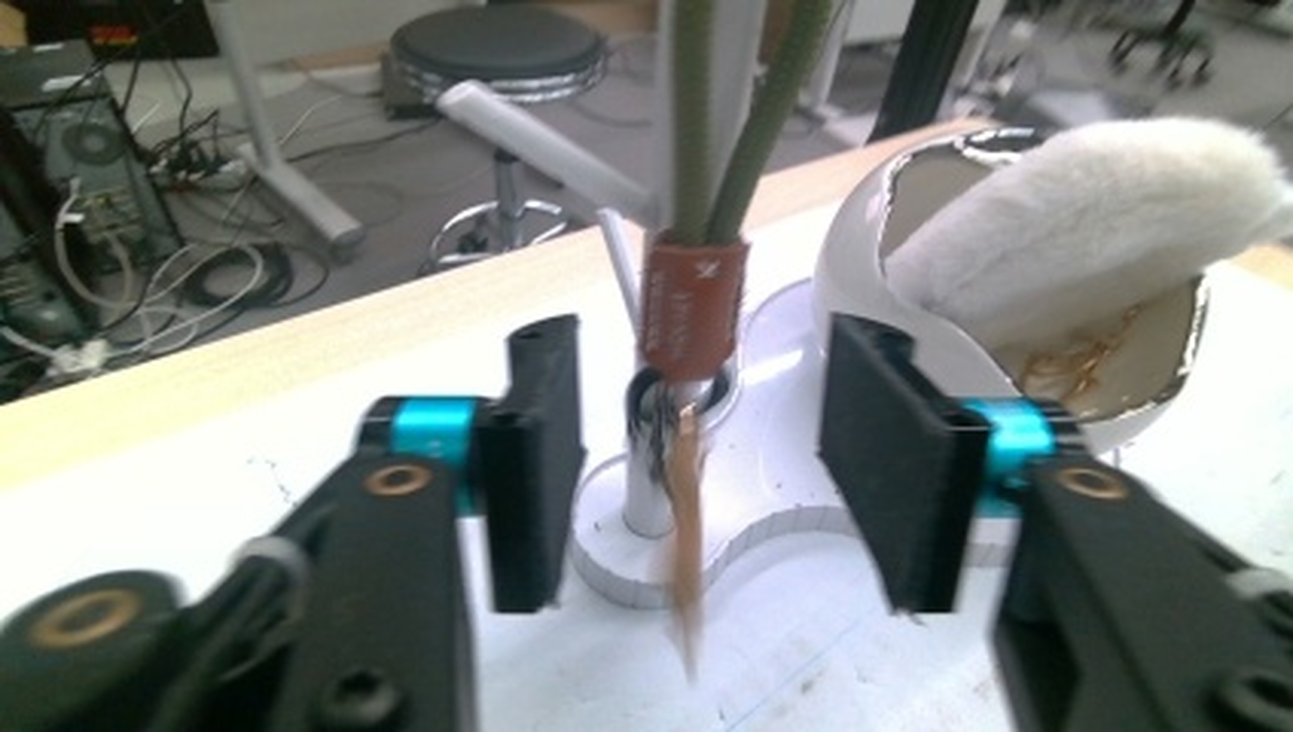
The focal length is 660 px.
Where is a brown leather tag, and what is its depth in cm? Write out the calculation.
Position in the image: (693, 306)
Endpoints: (641, 307), (736, 314)
Size in pixels = sqrt((736 - 641)**2 + (314 - 307)**2) = 95 px
True size ~ 2.2 cm
Distance from the camera = focal length * true size / size in pixels = 660 * 2.2 / 95 = 15.3 cm
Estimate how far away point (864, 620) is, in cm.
22.9
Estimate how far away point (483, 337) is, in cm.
32.0
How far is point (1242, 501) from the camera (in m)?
0.282
